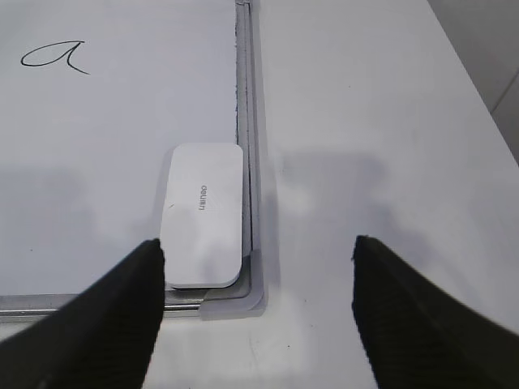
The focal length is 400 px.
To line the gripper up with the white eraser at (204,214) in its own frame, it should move 3.7 centimetres left and 7.5 centimetres down.
